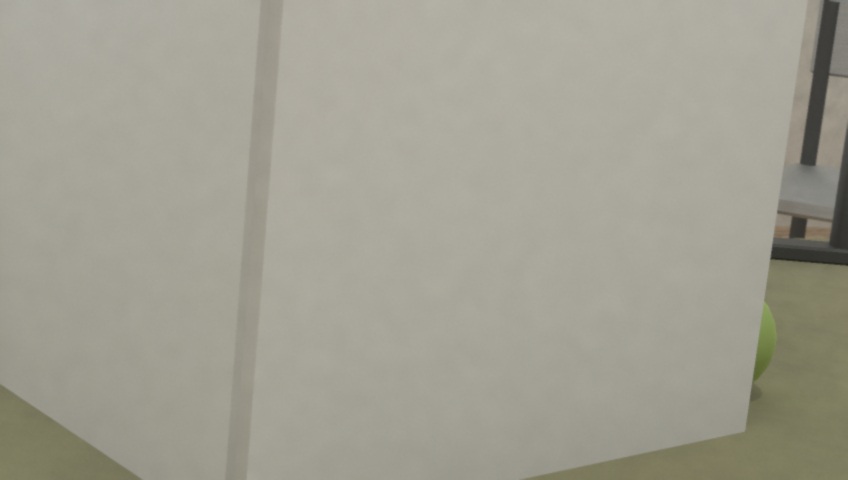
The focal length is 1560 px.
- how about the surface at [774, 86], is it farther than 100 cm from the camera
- no
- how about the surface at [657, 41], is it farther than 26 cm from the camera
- yes
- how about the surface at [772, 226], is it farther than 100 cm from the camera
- no
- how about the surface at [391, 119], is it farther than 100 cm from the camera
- no
